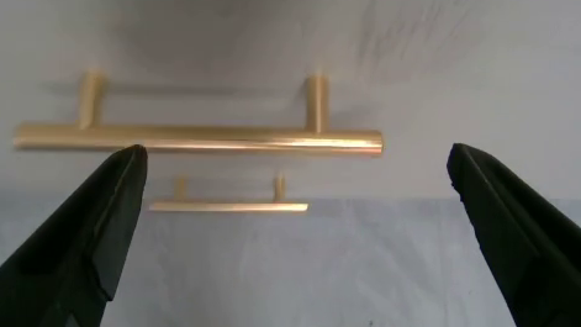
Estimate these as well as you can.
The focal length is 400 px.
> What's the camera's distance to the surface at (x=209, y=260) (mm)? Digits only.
564
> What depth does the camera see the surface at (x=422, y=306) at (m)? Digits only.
0.594
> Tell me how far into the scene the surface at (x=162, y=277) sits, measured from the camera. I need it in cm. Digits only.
55.5
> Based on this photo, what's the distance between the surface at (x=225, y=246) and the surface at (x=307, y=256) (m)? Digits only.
0.118
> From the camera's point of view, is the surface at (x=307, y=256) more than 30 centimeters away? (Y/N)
Y
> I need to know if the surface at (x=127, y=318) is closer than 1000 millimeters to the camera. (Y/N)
Y
